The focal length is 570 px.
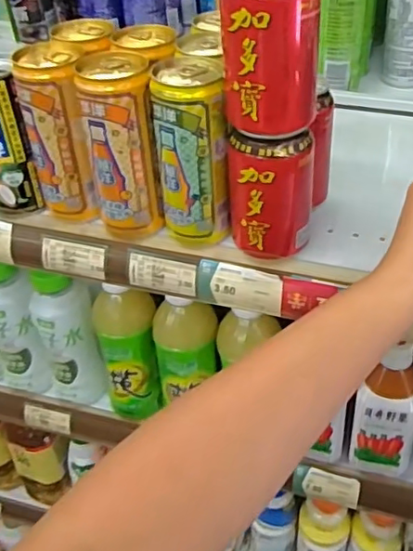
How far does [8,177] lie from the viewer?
0.50 meters

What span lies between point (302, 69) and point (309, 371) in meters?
0.19

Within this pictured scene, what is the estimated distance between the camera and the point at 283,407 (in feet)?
1.07

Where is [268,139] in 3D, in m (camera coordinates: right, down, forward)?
(0.044, -0.097, 0.396)

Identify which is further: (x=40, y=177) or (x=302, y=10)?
(x=40, y=177)

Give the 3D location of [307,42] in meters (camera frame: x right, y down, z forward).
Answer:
(0.066, -0.152, 0.351)

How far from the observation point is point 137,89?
41.0cm

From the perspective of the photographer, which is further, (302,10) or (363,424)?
(363,424)

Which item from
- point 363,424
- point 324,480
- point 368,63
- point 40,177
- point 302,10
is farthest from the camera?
point 368,63

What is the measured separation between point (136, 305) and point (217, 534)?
303 millimetres

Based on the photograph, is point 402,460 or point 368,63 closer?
point 402,460

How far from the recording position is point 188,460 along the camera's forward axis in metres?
0.32

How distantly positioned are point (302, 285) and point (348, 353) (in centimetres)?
11.9

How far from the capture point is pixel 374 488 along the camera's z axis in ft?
2.00

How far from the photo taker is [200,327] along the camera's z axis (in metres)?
0.58

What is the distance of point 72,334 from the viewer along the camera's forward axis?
63.5cm

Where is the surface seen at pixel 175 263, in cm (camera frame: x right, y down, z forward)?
(-2.4, -1.2, 47.6)

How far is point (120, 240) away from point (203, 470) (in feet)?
0.76

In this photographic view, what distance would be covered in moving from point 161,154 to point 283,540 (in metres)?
0.60

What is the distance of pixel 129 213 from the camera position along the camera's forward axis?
18.45 inches

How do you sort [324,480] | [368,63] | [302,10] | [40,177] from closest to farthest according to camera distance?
[302,10], [40,177], [324,480], [368,63]

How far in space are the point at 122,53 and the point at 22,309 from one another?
316mm

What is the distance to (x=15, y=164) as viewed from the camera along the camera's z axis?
493mm
